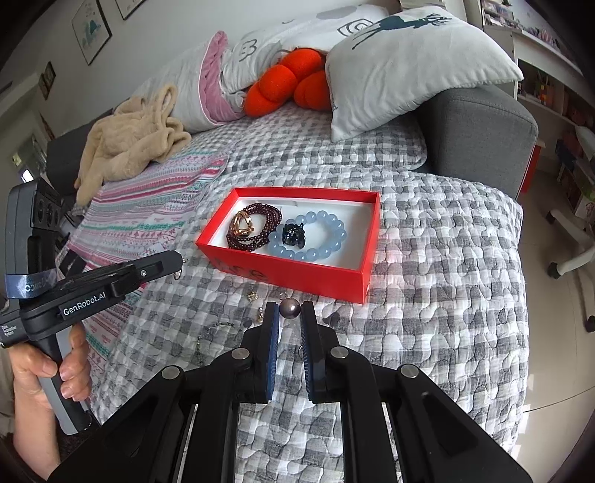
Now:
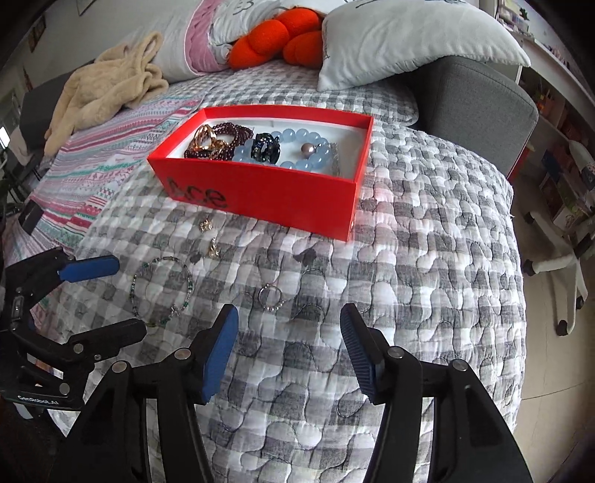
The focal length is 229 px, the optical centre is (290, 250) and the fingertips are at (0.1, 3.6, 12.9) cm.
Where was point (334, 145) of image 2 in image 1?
[348, 226]
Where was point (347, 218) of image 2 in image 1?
[361, 290]
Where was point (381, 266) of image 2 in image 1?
[390, 321]
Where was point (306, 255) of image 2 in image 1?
[332, 318]
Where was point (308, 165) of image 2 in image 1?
[328, 250]
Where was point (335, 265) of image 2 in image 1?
[354, 324]
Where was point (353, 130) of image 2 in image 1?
[363, 205]
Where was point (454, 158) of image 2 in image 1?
[459, 201]
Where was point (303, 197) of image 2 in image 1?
[326, 279]
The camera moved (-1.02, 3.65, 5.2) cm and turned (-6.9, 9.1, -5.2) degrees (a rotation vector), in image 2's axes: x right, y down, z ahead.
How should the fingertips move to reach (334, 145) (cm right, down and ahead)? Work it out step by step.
In image 1: (348, 226)
Lens distortion: too large to triangulate
Depth by eye ~ 15.5 cm
Right of the camera ~ 3.3 cm
Down from the camera ~ -7.8 cm
Offset = (right, down, depth) - fingertips = (3.3, -7.8, 15.5) - (0.1, 3.6, 12.9) = (3.2, -11.4, 2.6) cm
If I closed now, would that point be between the fingertips? no
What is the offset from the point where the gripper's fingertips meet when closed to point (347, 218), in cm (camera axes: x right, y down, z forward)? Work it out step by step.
In image 1: (361, 290)
Lens distortion: too large to triangulate
Depth by eye ~ 14.4 cm
Right of the camera = (x - centre x) * depth / focal length = (347 - 290) * 14.4 / 229 = 3.6 cm
Down from the camera = (y - centre y) * depth / focal length = (218 - 250) * 14.4 / 229 = -2.0 cm
Offset = (right, down, depth) - fingertips = (3.6, -2.0, 14.4) - (0.1, 3.6, 12.9) = (3.5, -5.6, 1.5) cm
If I closed now, would that point be between the fingertips? no
